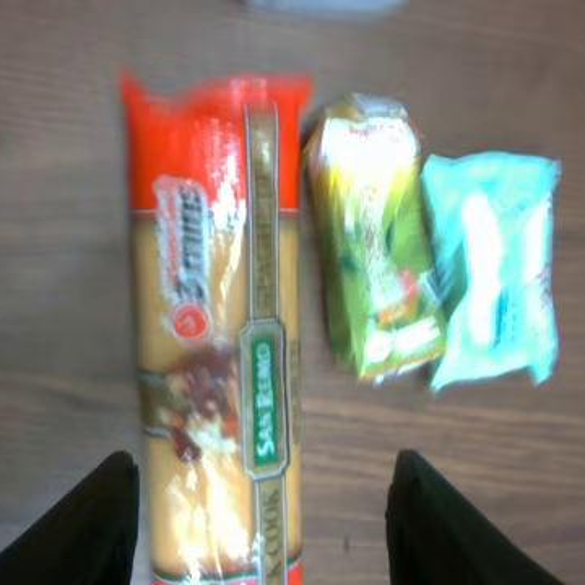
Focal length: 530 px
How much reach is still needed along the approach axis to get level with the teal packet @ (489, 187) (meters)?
Around 0.203 m
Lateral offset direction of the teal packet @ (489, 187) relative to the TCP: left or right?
Right
